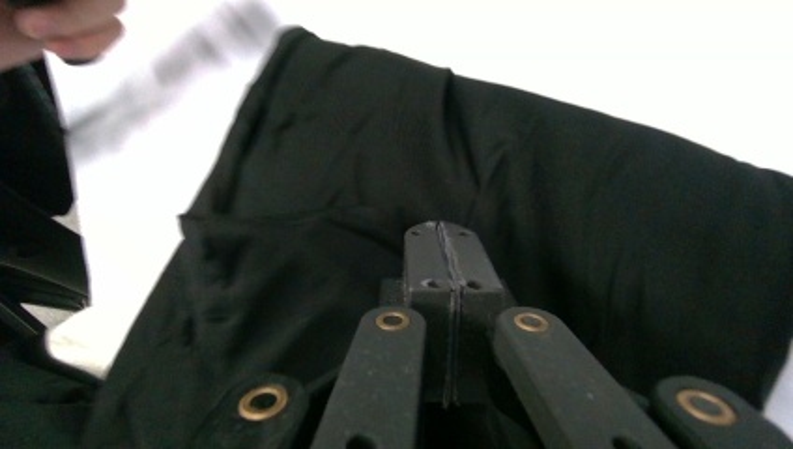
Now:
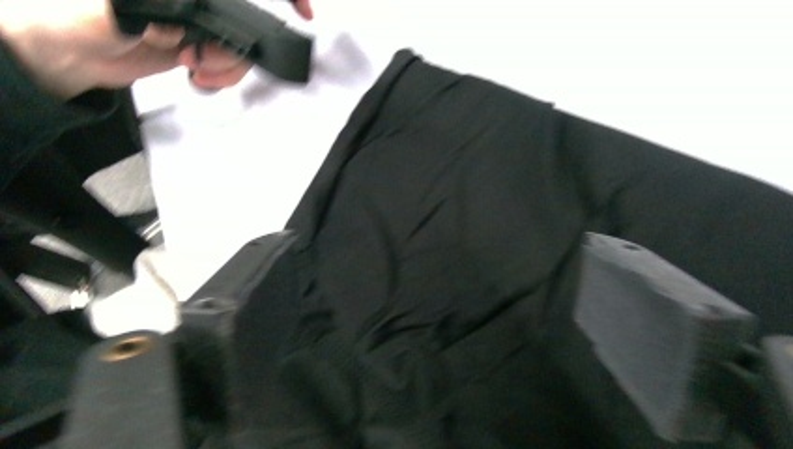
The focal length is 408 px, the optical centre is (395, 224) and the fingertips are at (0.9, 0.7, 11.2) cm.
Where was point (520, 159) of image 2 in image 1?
[410, 133]
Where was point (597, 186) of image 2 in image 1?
[487, 148]
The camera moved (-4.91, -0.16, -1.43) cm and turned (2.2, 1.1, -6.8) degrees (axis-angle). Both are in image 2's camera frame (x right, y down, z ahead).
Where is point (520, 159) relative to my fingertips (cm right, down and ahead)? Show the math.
Match in image 1: (410, 133)
Lens distortion: small
Without the rotation = (410, 133) rotated by (-2.2, -1.1, 6.8) degrees = (412, 151)
Disparity in x = 412 - 520 = -108 px
Pixels from centre = 412 - 395 = 17 px
Depth = (focal length * move right - pixels from centre * move ahead) / disparity = (408 * (-4.91) - 17 * (-1.43)) / (-108) = (-2003.28 - (-24.31)) / (-108) = -1978.97 / (-108) = 18.3 cm
Right of the camera = (x - centre x) * depth / focal length = (520 - 395) * 18.3 / 408 = 5.6 cm
Down from the camera = (y - centre y) * depth / focal length = (159 - 224) * 18.3 / 408 = -2.9 cm
From the fingertips = (right, down, depth) - fingertips = (5.6, -2.9, 18.3) - (0.9, 0.7, 11.2) = (4.7, -3.6, 7.1) cm
Is that point where the fingertips would close? no
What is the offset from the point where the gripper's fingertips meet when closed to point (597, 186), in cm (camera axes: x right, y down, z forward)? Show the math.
Match in image 1: (487, 148)
Lens distortion: small
Without the rotation = (487, 148) rotated by (-2.2, -1.1, 6.8) degrees = (486, 175)
Disparity in x = 486 - 597 = -111 px
Pixels from centre = 486 - 395 = 91 px
Depth = (focal length * move right - pixels from centre * move ahead) / disparity = (408 * (-4.91) - 91 * (-1.43)) / (-111) = (-2003.28 - (-130.13)) / (-111) = -1873.15 / (-111) = 16.9 cm
Right of the camera = (x - centre x) * depth / focal length = (597 - 395) * 16.9 / 408 = 8.4 cm
Down from the camera = (y - centre y) * depth / focal length = (186 - 224) * 16.9 / 408 = -1.6 cm
From the fingertips = (right, down, depth) - fingertips = (8.4, -1.6, 16.9) - (0.9, 0.7, 11.2) = (7.5, -2.3, 5.7) cm
Is that point where the fingertips would close? no
